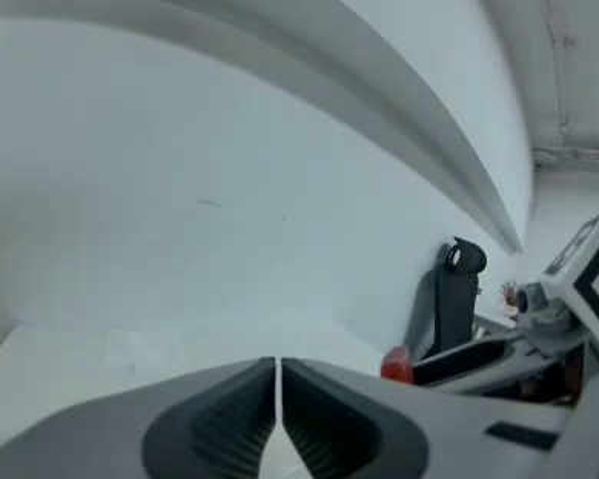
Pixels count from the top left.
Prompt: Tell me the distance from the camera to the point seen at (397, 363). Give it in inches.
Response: Approximately 5.5 in.

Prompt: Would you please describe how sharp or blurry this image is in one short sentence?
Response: The image is soft and somewhat blurry, with little fine detail.

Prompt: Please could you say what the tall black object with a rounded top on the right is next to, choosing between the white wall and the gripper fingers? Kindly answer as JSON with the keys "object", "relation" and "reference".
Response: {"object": "tall black object", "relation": "next to", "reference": "white wall"}

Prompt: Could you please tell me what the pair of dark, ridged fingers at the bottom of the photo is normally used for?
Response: Gripping and holding objects

